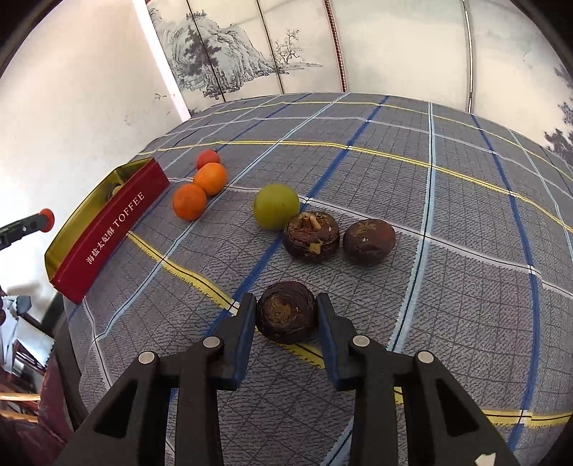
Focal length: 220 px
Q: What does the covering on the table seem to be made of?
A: It seems to be made of woven fabric.
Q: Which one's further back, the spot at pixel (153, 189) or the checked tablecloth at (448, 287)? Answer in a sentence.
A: Between the checked tablecloth at (448, 287) and the spot at pixel (153, 189), the one that lies farther from the camera is the spot at pixel (153, 189).
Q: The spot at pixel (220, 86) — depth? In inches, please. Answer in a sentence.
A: The spot at pixel (220, 86) lies at roughly 46.5 inches from the camera.
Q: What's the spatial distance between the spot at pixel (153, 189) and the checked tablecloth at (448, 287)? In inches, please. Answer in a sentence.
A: distance from the spot at pixel (153, 189) to the checked tablecloth at (448, 287) is roughly 13.8 inches
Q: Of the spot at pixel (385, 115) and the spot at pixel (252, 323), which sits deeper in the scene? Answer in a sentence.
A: Between the spot at pixel (385, 115) and the spot at pixel (252, 323), the greater distance from the camera belongs to the spot at pixel (385, 115).
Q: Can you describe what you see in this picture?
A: My black gripper fingers are around a dark brown, round fruit on a table with a grey plaid cloth, with more dark, green, orange and red fruits beyond it and an open red-sided box on the left.
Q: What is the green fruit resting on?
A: The green fruit is on the plaid tablecloth.
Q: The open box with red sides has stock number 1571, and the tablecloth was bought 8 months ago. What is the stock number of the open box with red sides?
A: The stock number of the open box is 1571.
